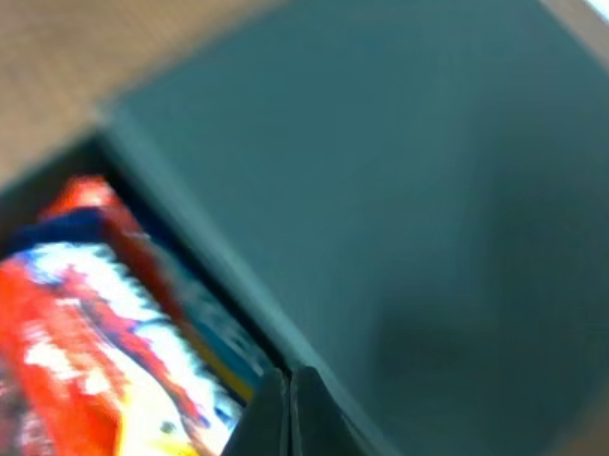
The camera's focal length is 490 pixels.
| the lid at x=452, y=217 offset left or right | 6 cm to the right |
| fingertip plane to the lid at x=452, y=217 | 9 cm |
